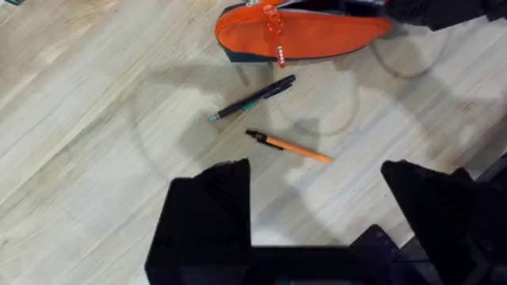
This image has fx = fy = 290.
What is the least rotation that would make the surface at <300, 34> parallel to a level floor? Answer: around 59°
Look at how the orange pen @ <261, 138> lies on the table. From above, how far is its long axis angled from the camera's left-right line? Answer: around 20°
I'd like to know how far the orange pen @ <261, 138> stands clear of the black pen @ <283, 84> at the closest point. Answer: around 31 mm
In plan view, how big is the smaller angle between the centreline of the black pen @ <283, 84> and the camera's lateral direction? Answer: around 26°
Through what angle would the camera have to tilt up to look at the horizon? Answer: around 80°
